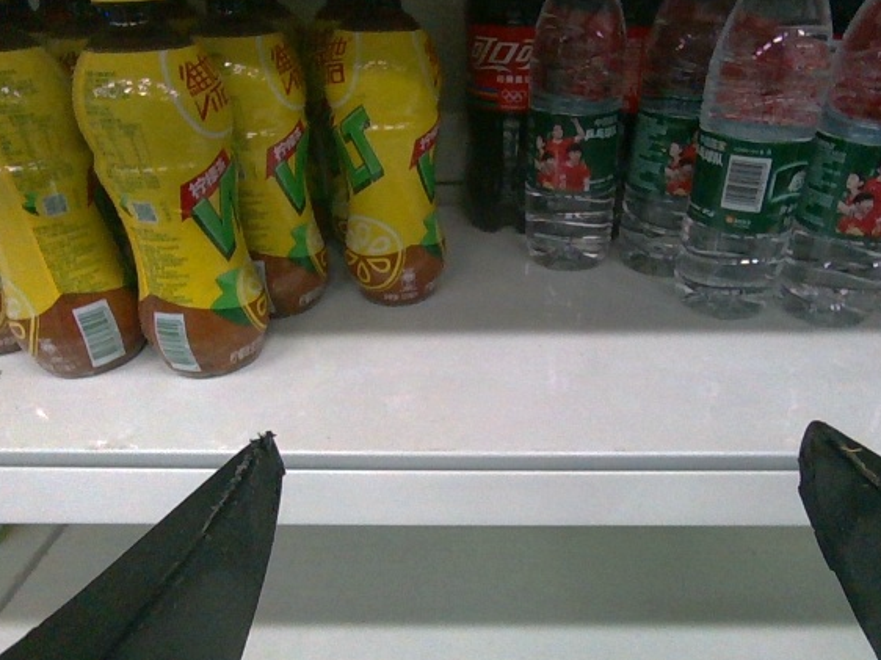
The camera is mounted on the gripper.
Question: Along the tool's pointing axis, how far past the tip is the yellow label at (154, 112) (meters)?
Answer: 0.209 m

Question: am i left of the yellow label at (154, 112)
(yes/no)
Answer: no

